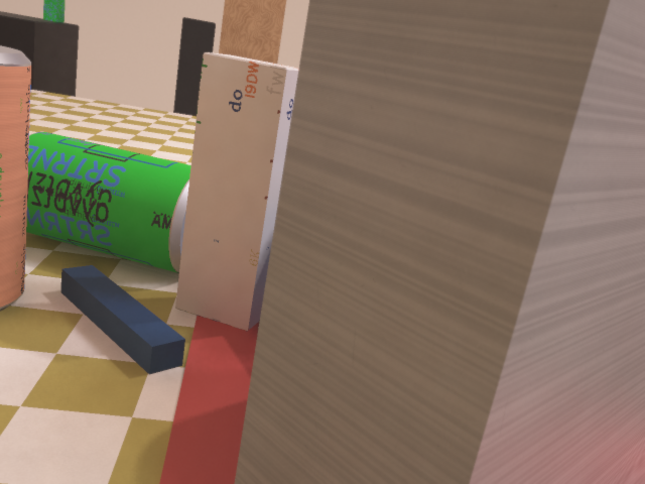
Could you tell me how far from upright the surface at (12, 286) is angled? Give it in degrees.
0°

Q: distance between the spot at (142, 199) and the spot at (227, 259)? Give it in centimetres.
7.2 cm

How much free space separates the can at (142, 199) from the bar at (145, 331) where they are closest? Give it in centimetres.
2.6 cm

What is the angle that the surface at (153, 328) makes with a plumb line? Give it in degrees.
90°

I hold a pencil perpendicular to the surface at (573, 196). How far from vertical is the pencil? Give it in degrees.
90°

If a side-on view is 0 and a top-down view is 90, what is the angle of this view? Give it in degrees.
17°

